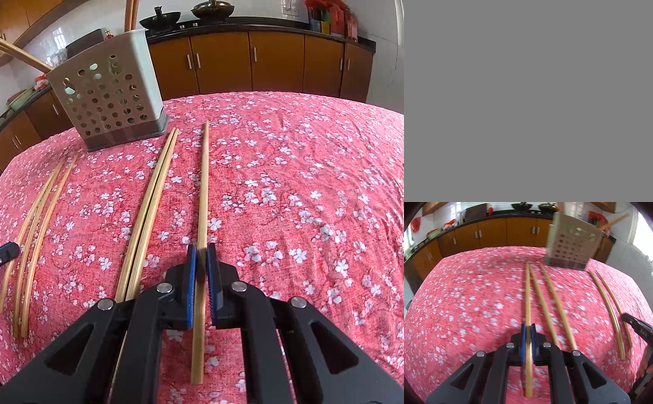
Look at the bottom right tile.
Query: Guess how far the perforated grey utensil holder at column 573, row 244 is from the lens. No need to be exact.
Result: ~177 mm.
Query: Between the perforated grey utensil holder at column 573, row 244 and the long wooden chopstick at column 527, row 295, how far is it? No need to be exact.
Result: ~169 mm.
Query: Along the viewing direction, how far away is the long wooden chopstick at column 527, row 295? No need to be exact.
Result: ~161 mm.
Query: quick q: the point at column 543, row 370 under 200 mm from the cam? Reply YES or NO.
Result: YES.
